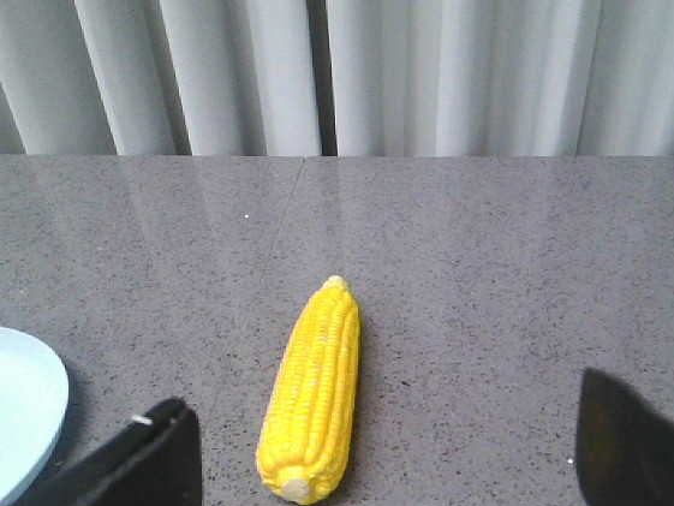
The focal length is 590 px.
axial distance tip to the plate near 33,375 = 24.2 centimetres
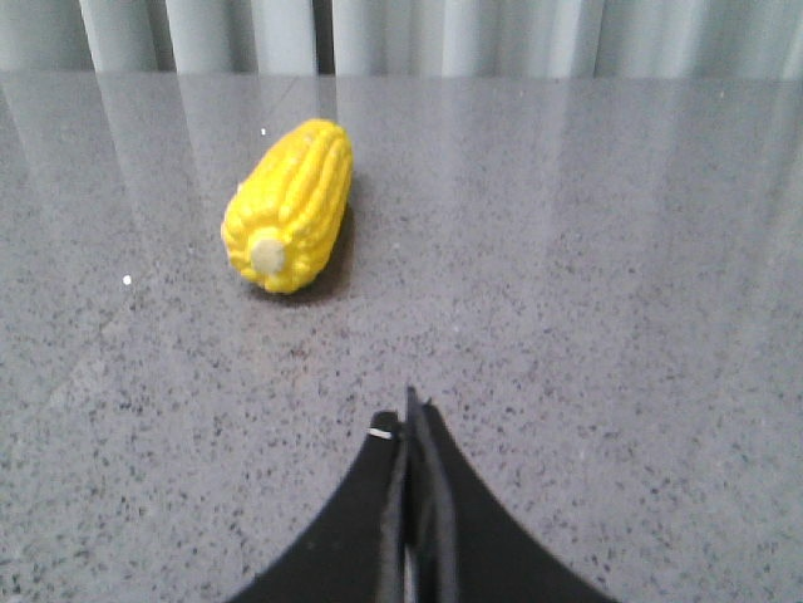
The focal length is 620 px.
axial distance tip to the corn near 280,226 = 15.2 centimetres
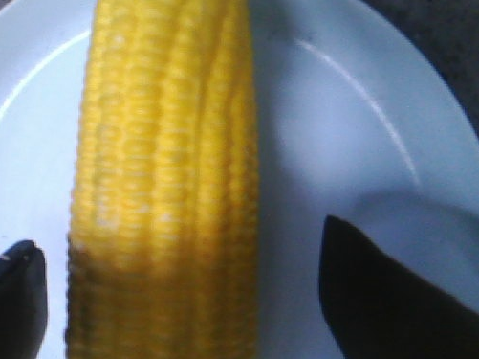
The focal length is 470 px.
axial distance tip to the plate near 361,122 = 2.8 centimetres
